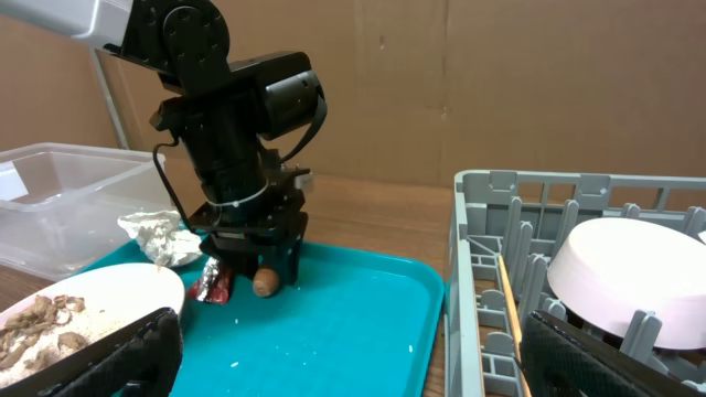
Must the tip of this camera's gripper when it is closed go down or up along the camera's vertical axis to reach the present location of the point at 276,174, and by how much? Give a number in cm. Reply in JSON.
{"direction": "up", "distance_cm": 5.8}

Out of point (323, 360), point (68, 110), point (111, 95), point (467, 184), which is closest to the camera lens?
point (323, 360)

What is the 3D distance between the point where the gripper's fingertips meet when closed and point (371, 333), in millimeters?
256

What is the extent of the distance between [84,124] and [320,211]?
782mm

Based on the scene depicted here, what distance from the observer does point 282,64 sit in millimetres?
307

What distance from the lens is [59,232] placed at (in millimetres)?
409

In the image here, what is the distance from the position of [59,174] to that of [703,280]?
0.892 meters

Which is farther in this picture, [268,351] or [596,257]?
[268,351]

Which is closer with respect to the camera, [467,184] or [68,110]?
[467,184]

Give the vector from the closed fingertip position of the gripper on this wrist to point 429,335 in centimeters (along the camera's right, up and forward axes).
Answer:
(7.0, -8.6, 21.7)

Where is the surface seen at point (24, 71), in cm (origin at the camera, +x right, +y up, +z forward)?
(-73.6, 28.5, 80.4)

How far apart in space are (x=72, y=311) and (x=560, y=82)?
0.654m

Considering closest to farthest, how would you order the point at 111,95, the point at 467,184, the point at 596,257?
the point at 596,257, the point at 467,184, the point at 111,95

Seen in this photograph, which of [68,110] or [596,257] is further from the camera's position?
[68,110]

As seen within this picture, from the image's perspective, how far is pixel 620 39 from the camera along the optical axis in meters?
0.456

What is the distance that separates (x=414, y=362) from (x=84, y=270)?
0.397 m

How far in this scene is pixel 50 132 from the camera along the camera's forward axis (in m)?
0.870

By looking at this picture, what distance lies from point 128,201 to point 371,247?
13.04 inches

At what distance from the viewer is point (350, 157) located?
2.237 feet

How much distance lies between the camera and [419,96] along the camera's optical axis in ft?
1.915

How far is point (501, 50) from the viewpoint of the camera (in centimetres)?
51.1

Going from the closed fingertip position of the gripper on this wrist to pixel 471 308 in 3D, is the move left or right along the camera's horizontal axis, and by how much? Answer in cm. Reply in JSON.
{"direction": "right", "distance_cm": 7.4}

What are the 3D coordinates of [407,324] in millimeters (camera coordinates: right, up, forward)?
(55, -122, 341)

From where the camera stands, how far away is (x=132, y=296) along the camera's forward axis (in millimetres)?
380

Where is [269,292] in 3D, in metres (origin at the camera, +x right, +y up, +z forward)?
(-0.085, -0.102, 0.380)

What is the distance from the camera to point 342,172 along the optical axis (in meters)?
0.703

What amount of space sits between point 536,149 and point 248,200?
17.69 inches
